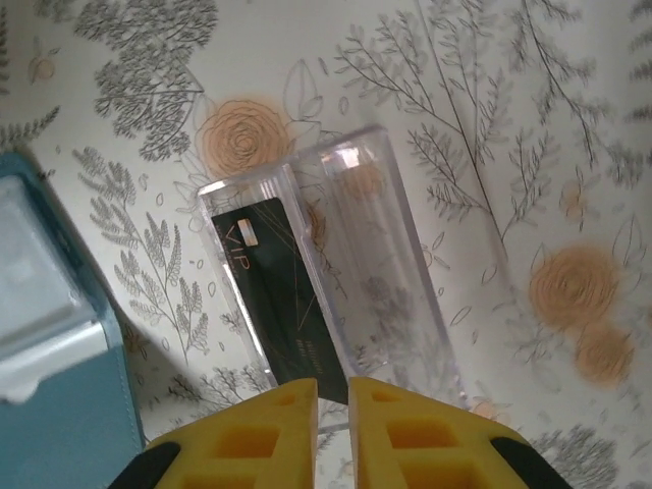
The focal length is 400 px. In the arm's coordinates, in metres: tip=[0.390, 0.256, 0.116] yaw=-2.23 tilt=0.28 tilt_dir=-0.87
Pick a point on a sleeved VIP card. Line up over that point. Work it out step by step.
Sleeved VIP card: pixel (259, 243)
Where the gripper would land: (318, 285)
Error right in the picture: about -0.023 m
Error up in the picture: about 0.026 m
Picture right, in the arm's axes = (cos(yaw), sin(yaw)) = (cos(-2.23), sin(-2.23)) = (-0.612, -0.790)
Picture up, in the arm's axes = (-sin(yaw), cos(yaw)) = (0.790, -0.612)
Move = error right * picture right + error up * picture up = -0.023 * (-0.612, -0.790) + 0.026 * (0.790, -0.612) = (0.035, 0.002) m
Goal = tip + move = (0.390, 0.256) + (0.035, 0.002) = (0.425, 0.258) m
Distance to move = sqrt(0.035^2 + 0.002^2) = 0.035 m
Lined up before the move (within 0.02 m)? 0.035 >= 0.02, so no
